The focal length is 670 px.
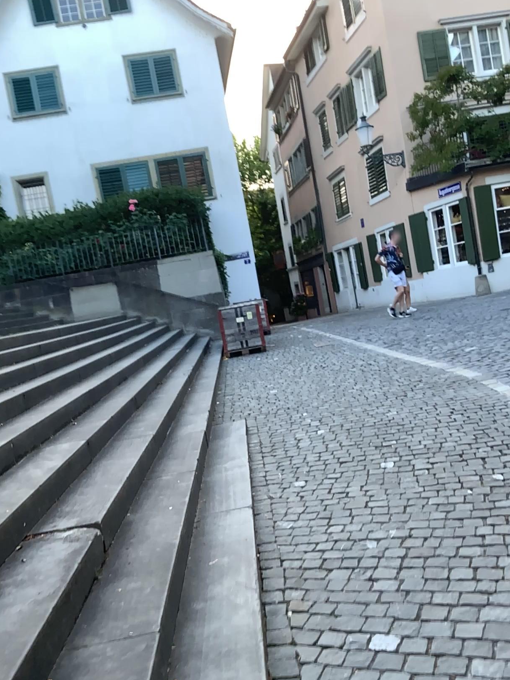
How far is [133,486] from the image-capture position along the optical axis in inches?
153

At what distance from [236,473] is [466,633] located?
2345mm

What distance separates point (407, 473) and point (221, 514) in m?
1.18

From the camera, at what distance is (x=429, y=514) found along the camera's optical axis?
3353mm

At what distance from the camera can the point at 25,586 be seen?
7.73 ft

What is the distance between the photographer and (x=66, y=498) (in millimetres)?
3402

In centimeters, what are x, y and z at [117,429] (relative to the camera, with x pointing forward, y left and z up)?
(495, 102, -66)

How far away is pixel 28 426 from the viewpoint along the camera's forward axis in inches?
169

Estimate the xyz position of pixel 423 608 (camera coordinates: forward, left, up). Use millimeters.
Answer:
(2454, -622, -998)

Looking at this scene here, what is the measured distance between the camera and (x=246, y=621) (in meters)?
2.48

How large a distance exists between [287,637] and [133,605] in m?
0.57

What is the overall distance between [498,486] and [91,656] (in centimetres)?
236

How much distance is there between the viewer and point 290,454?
481 centimetres

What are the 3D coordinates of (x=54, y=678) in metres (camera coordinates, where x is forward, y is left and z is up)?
(1.99, 0.60, -1.01)

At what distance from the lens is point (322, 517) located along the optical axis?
3.55 meters

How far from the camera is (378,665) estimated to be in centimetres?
216
